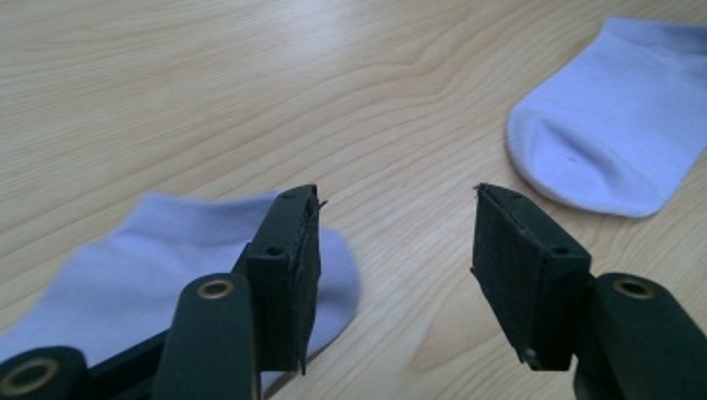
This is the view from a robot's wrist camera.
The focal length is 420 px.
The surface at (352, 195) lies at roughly 18 centimeters from the camera.
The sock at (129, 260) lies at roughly 16 centimeters from the camera.
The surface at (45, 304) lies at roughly 14 centimeters from the camera.
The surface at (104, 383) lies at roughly 6 centimeters from the camera.
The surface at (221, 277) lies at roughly 7 centimeters from the camera.
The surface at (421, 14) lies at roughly 25 centimeters from the camera.
